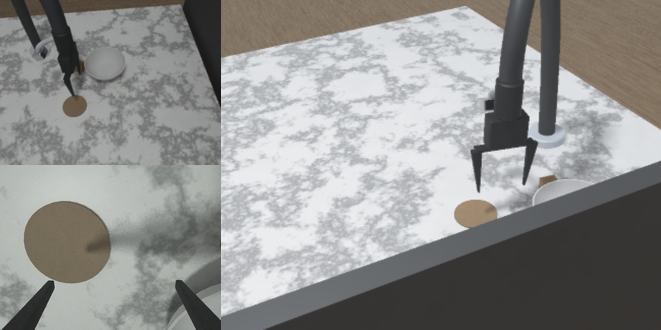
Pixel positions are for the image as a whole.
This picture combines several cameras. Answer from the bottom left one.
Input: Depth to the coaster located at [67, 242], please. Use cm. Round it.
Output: Roughly 20 cm.
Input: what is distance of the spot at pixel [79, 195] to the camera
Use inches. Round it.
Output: The depth is 7 in.
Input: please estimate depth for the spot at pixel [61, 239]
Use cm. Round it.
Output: Approximately 20 cm.
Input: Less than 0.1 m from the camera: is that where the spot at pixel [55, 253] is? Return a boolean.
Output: False
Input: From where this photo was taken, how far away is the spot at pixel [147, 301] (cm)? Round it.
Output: The spot at pixel [147, 301] sits about 23 cm away.
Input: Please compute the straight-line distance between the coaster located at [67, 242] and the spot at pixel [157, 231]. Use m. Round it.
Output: About 0.09 m apart.
